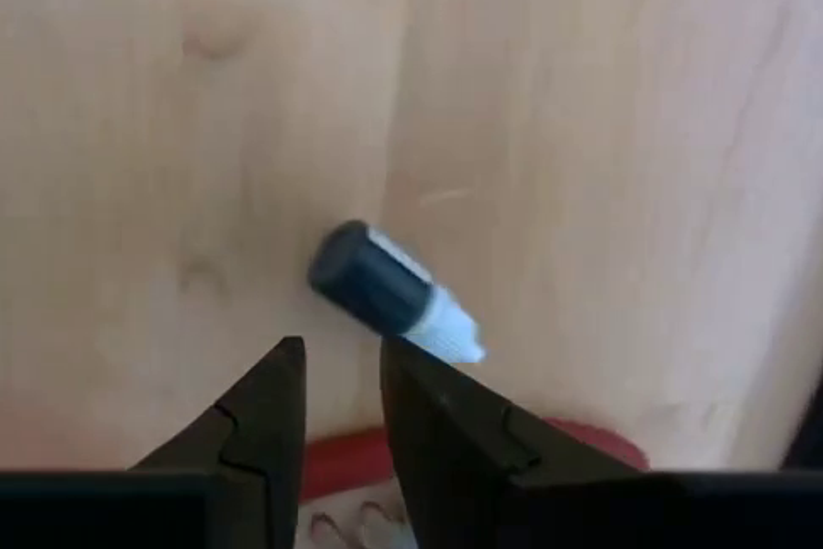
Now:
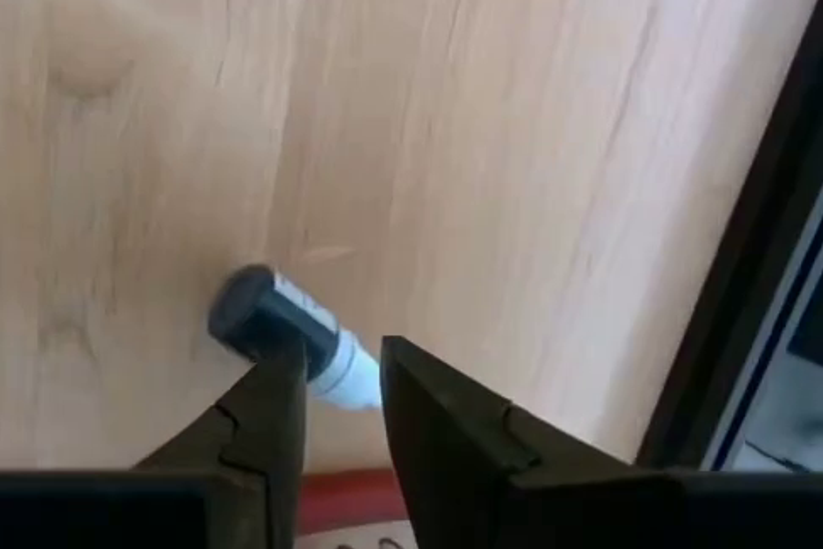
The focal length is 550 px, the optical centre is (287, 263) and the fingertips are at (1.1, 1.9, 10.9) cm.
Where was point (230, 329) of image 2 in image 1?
[327, 280]
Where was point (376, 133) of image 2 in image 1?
[491, 74]
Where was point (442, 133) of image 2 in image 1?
[562, 69]
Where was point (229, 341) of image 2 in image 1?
[324, 291]
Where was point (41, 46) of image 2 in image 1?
[177, 20]
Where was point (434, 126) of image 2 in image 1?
[553, 63]
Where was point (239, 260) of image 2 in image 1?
[357, 205]
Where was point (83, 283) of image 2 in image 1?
[216, 232]
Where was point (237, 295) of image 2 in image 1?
[336, 249]
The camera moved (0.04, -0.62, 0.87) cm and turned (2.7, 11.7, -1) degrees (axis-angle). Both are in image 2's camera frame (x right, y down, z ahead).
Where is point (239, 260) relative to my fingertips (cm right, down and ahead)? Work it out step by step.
Same point in image 1: (357, 205)
Lens distortion: small
Corrected for the turn = (357, 205) rotated by (-2.7, -11.7, 1) degrees = (245, 232)
Shift in y = 232 − 260 = -28 px
Pixels from centre = 232 − 263 = -31 px
Depth = (focal length × move down − pixels from centre × move ahead) ÷ shift = (550 × (-0.62) − (-31) × 0.87) ÷ (-28) = (-341 − (-26.97)) ÷ (-28) = -314.03 ÷ (-28) = 11.2 cm
Right of the camera = (x − centre x) × depth ÷ focal length = (239 − 287) × 11.2 ÷ 550 = -1.0 cm
Down from the camera = (y − centre y) × depth ÷ focal length = (260 − 263) × 11.2 ÷ 550 = -0.1 cm
From the fingertips = (right, down, depth) − fingertips = (-1.0, -0.1, 11.2) − (1.1, 1.9, 10.9) = (-2.1, -2.0, 0.3) cm
Would the fingertips close on that exact spot? maybe
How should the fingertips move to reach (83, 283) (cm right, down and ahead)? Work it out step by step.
Same point in image 1: (216, 232)
Lens distortion: small
Corrected for the turn = (216, 232) rotated by (-2.7, -11.7, 1) degrees = (98, 255)
Shift in y = 255 − 283 = -28 px
Pixels from centre = 255 − 263 = -8 px
Depth = (focal length × move down − pixels from centre × move ahead) ÷ shift = (550 × (-0.62) − (-8) × 0.87) ÷ (-28) = (-341 − (-6.96)) ÷ (-28) = -334.04 ÷ (-28) = 11.9 cm
Right of the camera = (x − centre x) × depth ÷ focal length = (83 − 287) × 11.9 ÷ 550 = -4.4 cm
Down from the camera = (y − centre y) × depth ÷ focal length = (283 − 263) × 11.9 ÷ 550 = 0.4 cm
From the fingertips = (right, down, depth) − fingertips = (-4.4, 0.4, 11.9) − (1.1, 1.9, 10.9) = (-5.5, -1.5, 1.0) cm
Would the fingertips close on that exact spot? no
